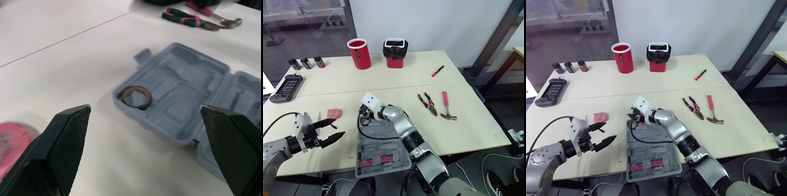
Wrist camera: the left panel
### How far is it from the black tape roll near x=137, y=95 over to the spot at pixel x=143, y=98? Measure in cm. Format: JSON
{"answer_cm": 1.1}

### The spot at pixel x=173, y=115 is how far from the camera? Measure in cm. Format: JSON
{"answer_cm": 22.4}

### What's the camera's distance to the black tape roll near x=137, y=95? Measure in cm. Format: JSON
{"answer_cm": 23.8}

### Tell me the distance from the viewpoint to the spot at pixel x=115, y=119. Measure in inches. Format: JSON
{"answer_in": 8.6}

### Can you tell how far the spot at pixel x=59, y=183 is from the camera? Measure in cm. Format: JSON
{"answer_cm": 6.3}

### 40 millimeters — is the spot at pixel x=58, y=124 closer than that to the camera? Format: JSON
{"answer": false}

